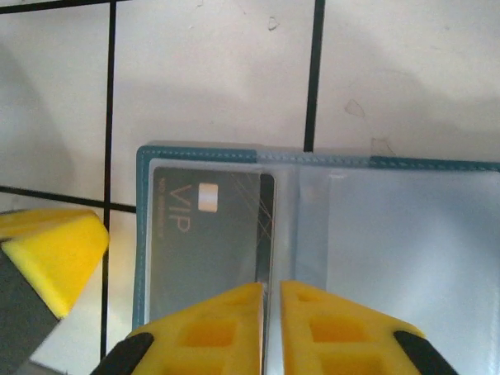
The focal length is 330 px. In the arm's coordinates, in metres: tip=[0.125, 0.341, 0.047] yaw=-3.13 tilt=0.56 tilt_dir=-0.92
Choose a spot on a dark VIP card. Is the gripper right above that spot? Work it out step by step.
Dark VIP card: at (211, 222)
Spot straight below the gripper: (298, 271)
Offset right in the picture ≈ -0.035 m
Offset up in the picture ≈ 0.016 m
Picture right, in the arm's axes = (cos(yaw), sin(yaw)) = (cos(-3.13), sin(-3.13)) = (-1.000, -0.012)
Picture up, in the arm's axes = (-sin(yaw), cos(yaw)) = (0.012, -1.000)
Move = offset right × picture right + offset up × picture up = -0.035 × (-1.000, -0.012) + 0.016 × (0.012, -1.000) = (0.035, -0.016) m
New position = tip + move = (0.125, 0.341) + (0.035, -0.016) = (0.160, 0.325) m
Distance to move = √(0.035² + (-0.016)²) = 0.038 m
Lined up (within 0.02 m)? 0.038 ≥ 0.02, so no
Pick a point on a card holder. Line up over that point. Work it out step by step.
Card holder: at (418, 239)
Spot straight below the gripper: (298, 271)
Offset right in the picture ≈ 0.041 m
Offset up in the picture ≈ 0.014 m
Picture right, in the arm's axes = (cos(yaw), sin(yaw)) = (cos(-3.13), sin(-3.13)) = (-1.000, -0.012)
Picture up, in the arm's axes = (-sin(yaw), cos(yaw)) = (0.012, -1.000)
Move = offset right × picture right + offset up × picture up = 0.041 × (-1.000, -0.012) + 0.014 × (0.012, -1.000) = (-0.041, -0.014) m
New position = tip + move = (0.125, 0.341) + (-0.041, -0.014) = (0.084, 0.327) m
Distance to move = √((-0.041)² + (-0.014)²) = 0.043 m
Already lined up (within 0.02 m)? 0.043 ≥ 0.02, so no
